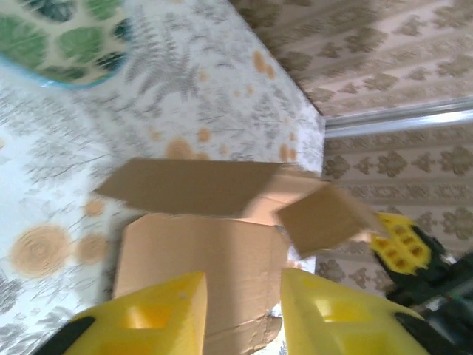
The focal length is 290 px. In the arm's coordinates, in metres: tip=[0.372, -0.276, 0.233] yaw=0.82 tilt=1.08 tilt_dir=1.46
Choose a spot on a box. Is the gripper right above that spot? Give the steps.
Box: pixel (204, 233)
Where the gripper would land: (7, 244)
Offset right in the image ≈ 0.211 m
Offset up in the image ≈ -0.008 m, after correcting for the viewing angle (in raw pixels, the point is above the landing spot)
Image right, in the arm's axes = (cos(yaw), sin(yaw)) = (cos(0.82), sin(0.82)) = (0.682, 0.731)
Image up, in the arm's axes = (-sin(yaw), cos(yaw)) = (-0.731, 0.682)
Move = offset right * image right + offset up * image up = 0.211 * (0.682, 0.731) + (-0.008) * (-0.731, 0.682) = (0.150, 0.149) m
Target = tip + move = (0.372, -0.276) + (0.150, 0.149) = (0.522, -0.127) m
Distance to move = sqrt(0.150^2 + 0.149^2) = 0.211 m
Lined up (within 0.02 m)? 0.211 >= 0.02, so no
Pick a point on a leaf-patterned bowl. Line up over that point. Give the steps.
Leaf-patterned bowl: pixel (64, 42)
Where the gripper would land: (7, 244)
Offset right in the image ≈ 0.024 m
Offset up in the image ≈ 0.165 m
Image right, in the arm's axes = (cos(yaw), sin(yaw)) = (cos(0.82), sin(0.82)) = (0.682, 0.731)
Image up, in the arm's axes = (-sin(yaw), cos(yaw)) = (-0.731, 0.682)
Move = offset right * image right + offset up * image up = 0.024 * (0.682, 0.731) + 0.165 * (-0.731, 0.682) = (-0.104, 0.130) m
Target = tip + move = (0.372, -0.276) + (-0.104, 0.130) = (0.268, -0.146) m
Distance to move = sqrt((-0.104)^2 + 0.130^2) = 0.166 m
Already lined up (within 0.02 m)? 0.166 >= 0.02, so no
